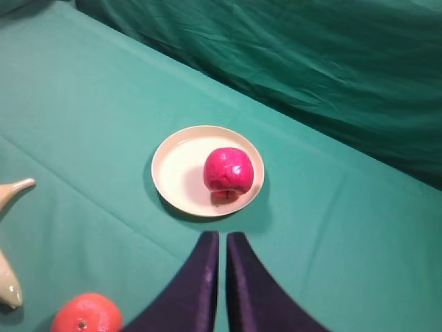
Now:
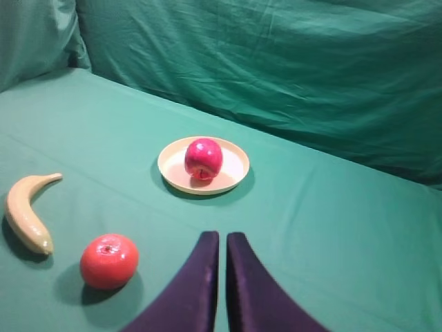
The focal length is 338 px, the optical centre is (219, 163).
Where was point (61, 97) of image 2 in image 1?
[35, 50]
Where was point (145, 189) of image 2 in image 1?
[135, 204]
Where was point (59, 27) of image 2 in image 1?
out of view
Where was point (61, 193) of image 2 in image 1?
[34, 208]
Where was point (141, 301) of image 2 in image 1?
out of view
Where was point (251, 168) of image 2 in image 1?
[266, 174]
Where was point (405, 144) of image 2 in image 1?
out of view
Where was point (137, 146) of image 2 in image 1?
[128, 135]
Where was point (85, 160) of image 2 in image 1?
[63, 156]
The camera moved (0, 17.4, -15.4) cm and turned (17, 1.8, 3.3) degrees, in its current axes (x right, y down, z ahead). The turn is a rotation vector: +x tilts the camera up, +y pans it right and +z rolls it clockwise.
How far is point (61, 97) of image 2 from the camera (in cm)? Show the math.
Same point in image 1: (35, 50)
Lens distortion: small
Without the rotation = (35, 50) rotated by (-17, -1.8, -3.3) degrees = (27, 164)
Disparity in y = 164 - 97 = 67 px
Pixels from centre = 164 - 163 = 1 px
Depth = (focal length * move down - pixels from centre * move ahead) / disparity = (338 * 17.4 - 1 * (-15.4)) / 67 = (5881.2 - (-15.4)) / 67 = 5896.6 / 67 = 88.0 cm
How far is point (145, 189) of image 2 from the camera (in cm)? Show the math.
Same point in image 1: (135, 204)
Lens distortion: small
Without the rotation = (135, 204) rotated by (-17, -1.8, -3.3) degrees = (121, 320)
Disparity in y = 320 - 189 = 131 px
Pixels from centre = 320 - 163 = 157 px
Depth = (focal length * move down - pixels from centre * move ahead) / disparity = (338 * 17.4 - 157 * (-15.4)) / 131 = (5881.2 - (-2417.8)) / 131 = 8299 / 131 = 63.4 cm
